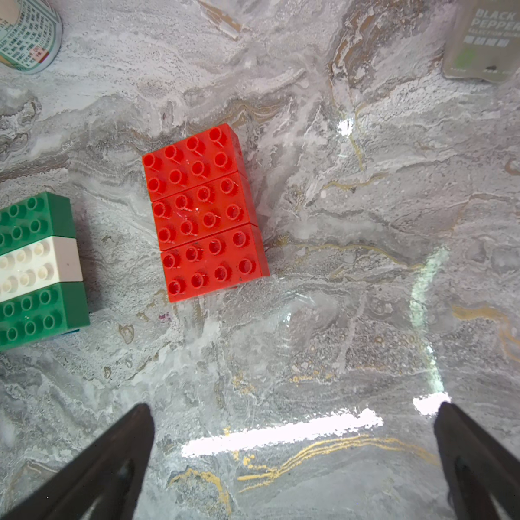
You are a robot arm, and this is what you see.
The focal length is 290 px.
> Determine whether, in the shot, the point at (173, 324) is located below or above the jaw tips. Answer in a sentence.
In the shot, the point at (173, 324) is above the jaw tips.
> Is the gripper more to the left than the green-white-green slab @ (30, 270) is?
No.
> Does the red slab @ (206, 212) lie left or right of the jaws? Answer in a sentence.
Horizontally, the red slab @ (206, 212) is offset from the gripper to the left.
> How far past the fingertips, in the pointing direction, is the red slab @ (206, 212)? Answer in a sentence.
Moving straight along its axis, the tool tip reaches the level of the red slab @ (206, 212) after 11.7 cm.
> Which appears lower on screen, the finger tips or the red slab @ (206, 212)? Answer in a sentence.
The finger tips are lower in the picture.
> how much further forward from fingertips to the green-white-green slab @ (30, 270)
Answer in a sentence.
Moving straight along its axis, the tool tip reaches the level of the green-white-green slab @ (30, 270) after 11.9 cm.
